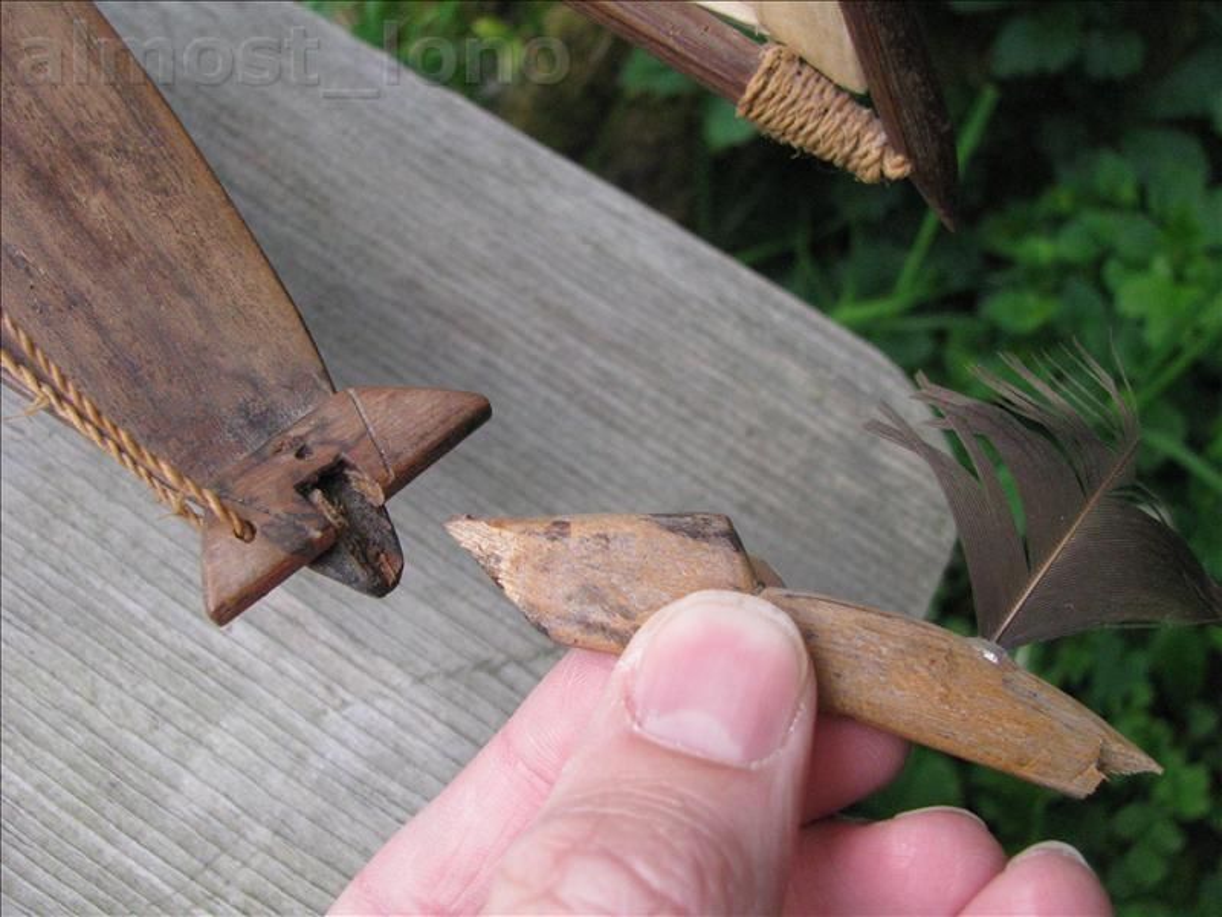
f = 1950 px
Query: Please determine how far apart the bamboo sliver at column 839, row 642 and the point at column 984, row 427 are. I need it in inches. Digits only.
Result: 1.3
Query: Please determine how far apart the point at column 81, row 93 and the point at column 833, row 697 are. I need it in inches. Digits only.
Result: 4.5
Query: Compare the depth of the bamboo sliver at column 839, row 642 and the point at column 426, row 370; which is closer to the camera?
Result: bamboo sliver at column 839, row 642
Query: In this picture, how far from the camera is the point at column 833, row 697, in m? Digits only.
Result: 0.209
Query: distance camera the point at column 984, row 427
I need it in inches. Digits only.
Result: 8.8
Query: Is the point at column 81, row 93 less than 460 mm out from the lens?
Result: Yes.
